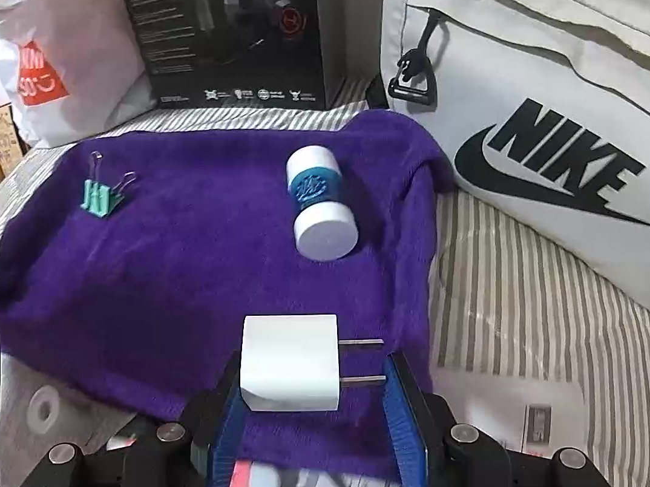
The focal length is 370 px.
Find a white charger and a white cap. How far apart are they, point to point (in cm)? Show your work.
White charger: pixel (288, 362), depth ≈ 10.4 cm
White cap: pixel (325, 230), depth ≈ 20.8 cm
Offset across the image ≈ 4.9 cm
Depth offset = 20.8 - 10.4 = 10.4 cm
Straight-line distance = sqrt(offset across the image^2 + depth offset^2) = sqrt(4.9^2 + 10.4^2) = 11.5 cm
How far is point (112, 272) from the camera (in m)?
0.241
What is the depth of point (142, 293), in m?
0.227
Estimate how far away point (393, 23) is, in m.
0.220
